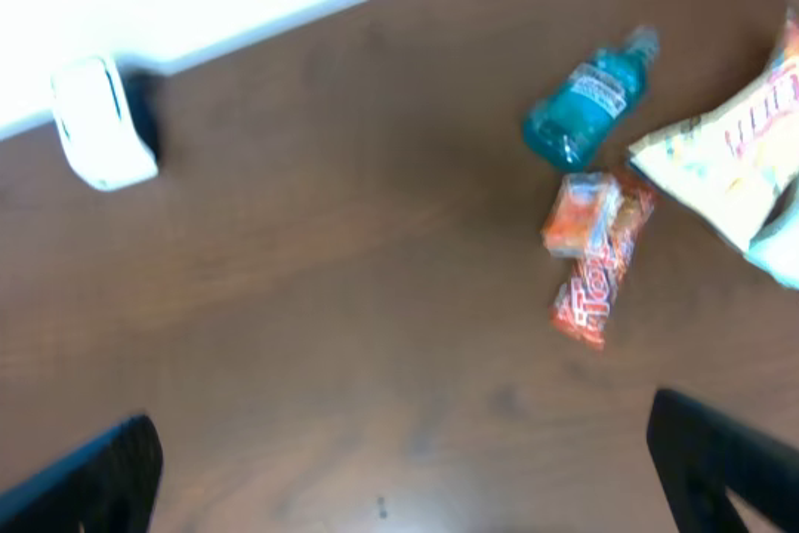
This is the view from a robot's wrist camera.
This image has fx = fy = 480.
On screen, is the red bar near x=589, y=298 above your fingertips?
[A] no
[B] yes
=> B
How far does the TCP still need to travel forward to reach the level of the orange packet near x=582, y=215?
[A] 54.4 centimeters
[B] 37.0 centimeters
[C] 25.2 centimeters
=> B
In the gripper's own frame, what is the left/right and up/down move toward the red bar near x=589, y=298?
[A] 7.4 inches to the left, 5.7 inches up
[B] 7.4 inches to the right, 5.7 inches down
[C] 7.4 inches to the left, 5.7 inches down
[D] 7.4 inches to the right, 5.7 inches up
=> B
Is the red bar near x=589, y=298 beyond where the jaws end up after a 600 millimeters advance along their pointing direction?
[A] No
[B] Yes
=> A
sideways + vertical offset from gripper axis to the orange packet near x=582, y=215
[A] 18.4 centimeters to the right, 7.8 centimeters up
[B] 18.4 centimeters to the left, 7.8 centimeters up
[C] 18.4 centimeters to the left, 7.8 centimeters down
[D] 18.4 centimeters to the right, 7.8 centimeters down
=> D
